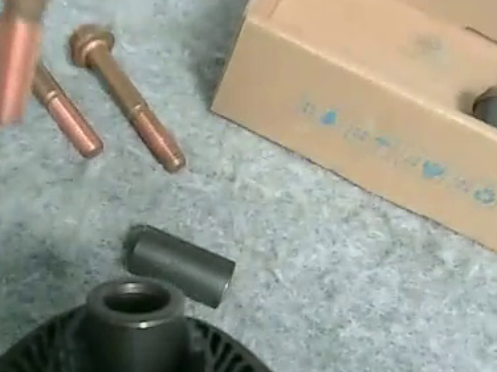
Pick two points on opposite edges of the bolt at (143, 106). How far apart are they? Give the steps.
True size: about 7.1 cm
Endpoints: (76, 29), (183, 153)
Size in pixels = sqrt((183 - 76)^2 + (153 - 29)^2) = 164 px
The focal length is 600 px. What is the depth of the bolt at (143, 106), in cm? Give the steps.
Distance from the camera = focal length * true size / size in pixels = 600 * 7.1 / 164 = 26.0 cm
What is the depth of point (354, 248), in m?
0.236
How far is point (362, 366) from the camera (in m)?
0.208
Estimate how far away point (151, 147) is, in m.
0.241
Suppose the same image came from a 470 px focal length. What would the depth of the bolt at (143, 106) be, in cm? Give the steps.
Distance from the camera = focal length * true size / size in pixels = 470 * 7.1 / 164 = 20.3 cm
